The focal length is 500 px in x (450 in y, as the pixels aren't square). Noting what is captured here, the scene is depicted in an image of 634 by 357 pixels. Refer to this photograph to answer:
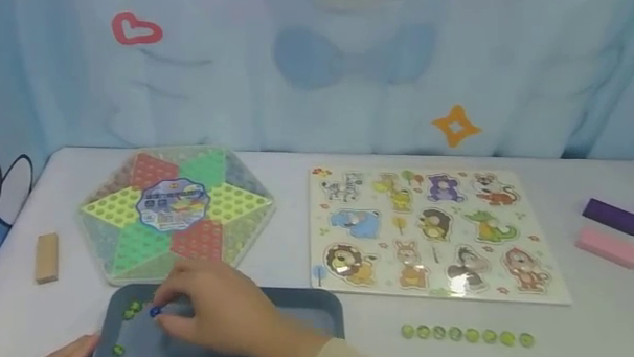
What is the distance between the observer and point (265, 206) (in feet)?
2.381

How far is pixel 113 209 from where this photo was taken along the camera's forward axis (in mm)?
703

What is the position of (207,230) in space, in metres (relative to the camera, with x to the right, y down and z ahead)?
(-0.152, 0.079, 0.691)

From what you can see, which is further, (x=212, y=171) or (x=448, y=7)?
(x=212, y=171)

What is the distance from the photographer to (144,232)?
0.684 m

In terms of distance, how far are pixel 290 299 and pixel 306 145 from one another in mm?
283

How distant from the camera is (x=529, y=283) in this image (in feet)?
2.208

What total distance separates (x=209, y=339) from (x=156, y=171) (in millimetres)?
349

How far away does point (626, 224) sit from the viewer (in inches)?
29.06

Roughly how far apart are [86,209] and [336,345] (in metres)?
0.429

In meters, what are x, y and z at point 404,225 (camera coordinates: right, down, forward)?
(0.114, 0.068, 0.725)

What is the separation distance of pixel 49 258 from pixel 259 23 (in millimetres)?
448

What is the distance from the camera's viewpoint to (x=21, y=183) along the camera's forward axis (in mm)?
694

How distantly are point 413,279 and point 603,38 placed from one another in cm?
40.8

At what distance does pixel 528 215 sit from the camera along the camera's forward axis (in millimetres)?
745

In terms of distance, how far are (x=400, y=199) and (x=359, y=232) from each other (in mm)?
89

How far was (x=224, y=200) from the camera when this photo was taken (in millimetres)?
724

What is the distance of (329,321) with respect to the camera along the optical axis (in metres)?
0.619

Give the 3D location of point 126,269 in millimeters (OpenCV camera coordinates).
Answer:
(-246, 131, 637)
